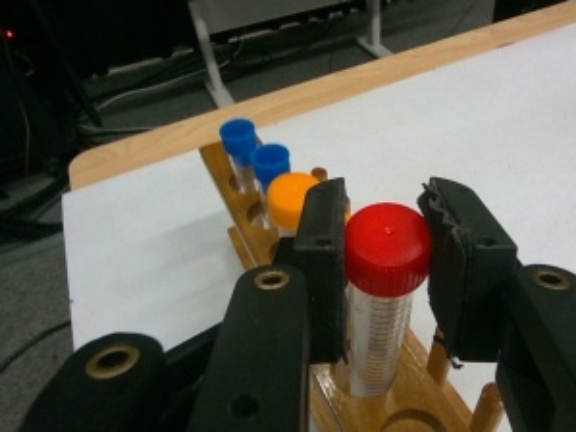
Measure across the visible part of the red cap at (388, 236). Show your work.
True size ≈ 2.1 cm
Endpoints: (388, 203), (388, 296)
Size in pixels = 296 − 203 = 93 px
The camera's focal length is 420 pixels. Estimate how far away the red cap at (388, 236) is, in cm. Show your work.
Depth = focal length × true size / size in pixels = 420 × 2.1 / 93 = 9.5 cm
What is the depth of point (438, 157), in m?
0.37
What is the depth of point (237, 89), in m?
1.77
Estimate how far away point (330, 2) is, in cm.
177.2
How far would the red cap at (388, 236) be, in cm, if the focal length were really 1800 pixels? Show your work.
Depth = focal length × true size / size in pixels = 1800 × 2.1 / 93 = 40.6 cm
